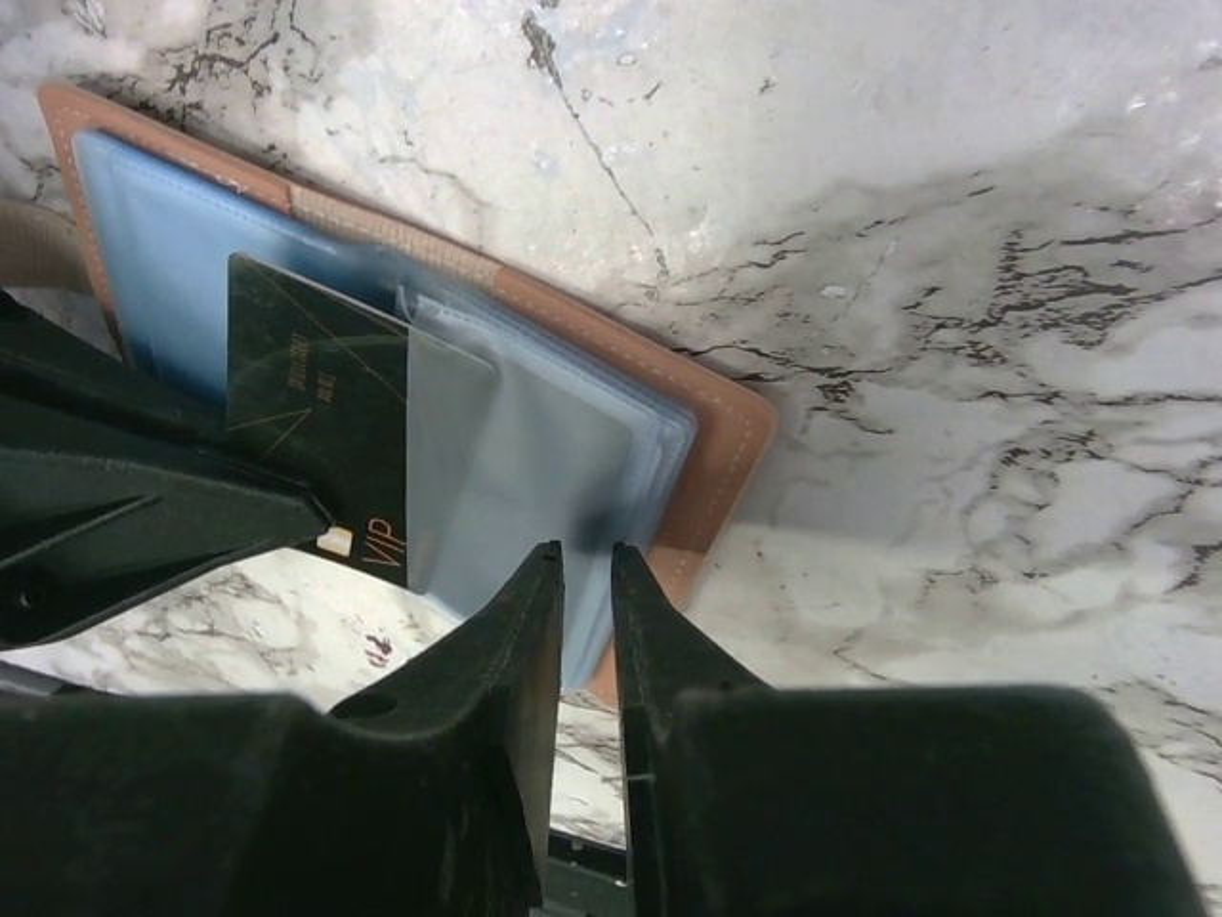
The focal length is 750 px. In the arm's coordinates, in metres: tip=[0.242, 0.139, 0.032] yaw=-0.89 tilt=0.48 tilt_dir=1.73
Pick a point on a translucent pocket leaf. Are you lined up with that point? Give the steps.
Translucent pocket leaf: at (518, 478)
Going straight down, the gripper lands at: (605, 536)
Offset right in the image ≈ -0.021 m
Offset up in the image ≈ 0.008 m
Image right, in the arm's axes = (cos(yaw), sin(yaw)) = (cos(-0.89), sin(-0.89)) = (0.629, -0.777)
Image up, in the arm's axes = (-sin(yaw), cos(yaw)) = (0.777, 0.629)
Move = offset right × image right + offset up × image up = -0.021 × (0.629, -0.777) + 0.008 × (0.777, 0.629) = (-0.007, 0.021) m
Target = tip + move = (0.242, 0.139) + (-0.007, 0.021) = (0.235, 0.160) m
Length of the move = √((-0.007)² + 0.021²) = 0.022 m
Lined up (within 0.02 m)? 0.022 ≥ 0.02, so no
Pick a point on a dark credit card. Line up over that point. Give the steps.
Dark credit card: at (314, 402)
Going straight down, the gripper lands at: (605, 536)
Offset right in the image ≈ -0.067 m
Offset up in the image ≈ 0.019 m
Image right, in the arm's axes = (cos(yaw), sin(yaw)) = (cos(-0.89), sin(-0.89)) = (0.629, -0.777)
Image up, in the arm's axes = (-sin(yaw), cos(yaw)) = (0.777, 0.629)
Move = offset right × image right + offset up × image up = -0.067 × (0.629, -0.777) + 0.019 × (0.777, 0.629) = (-0.027, 0.064) m
Target = tip + move = (0.242, 0.139) + (-0.027, 0.064) = (0.215, 0.203) m
Length of the move = √((-0.027)² + 0.064²) = 0.069 m
Already lined up (within 0.02 m)? 0.069 ≥ 0.02, so no
